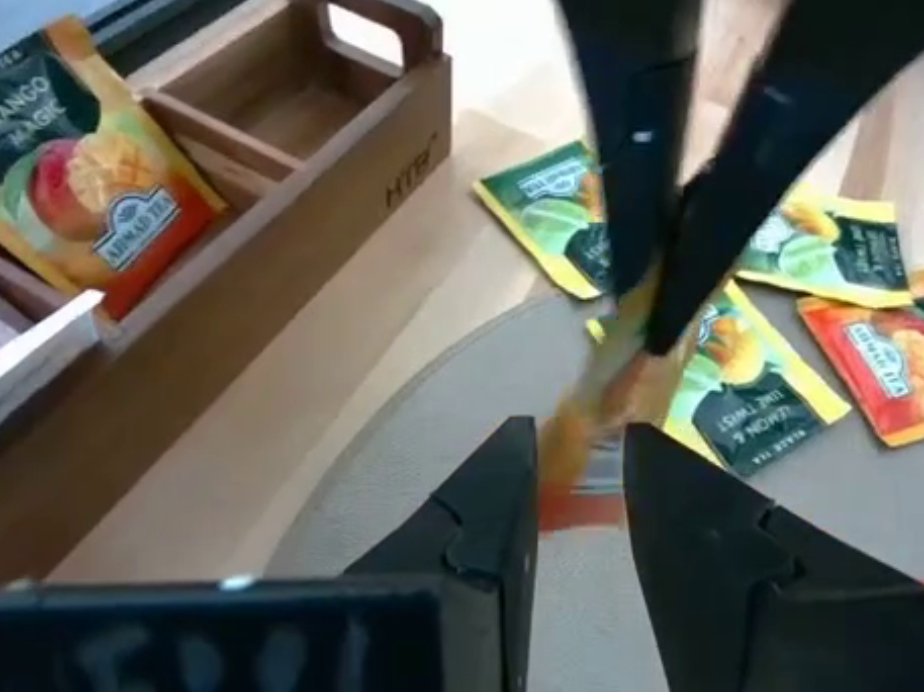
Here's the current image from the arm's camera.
In the wrist view, the vertical jog that puts the tool tip in line with the wooden box at 308,124 is 0.044 metres up.
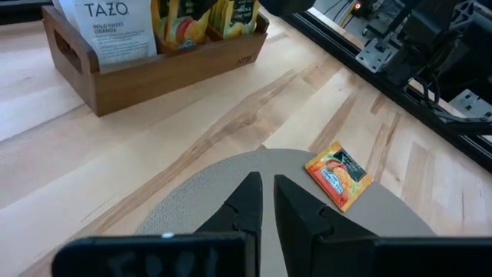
In the wrist view, the vertical jog that puts the tool tip in line with the wooden organizer at 111,91 is 0.021 metres up.
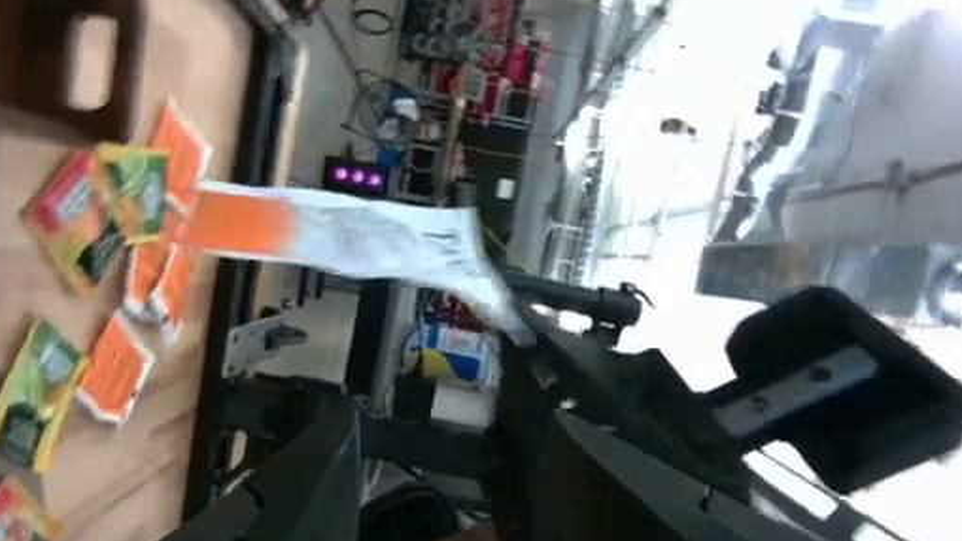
In the wrist view, the vertical jog that puts the tool tip in line with the white TAZO sachet at 331,231 is 0.030 metres up.
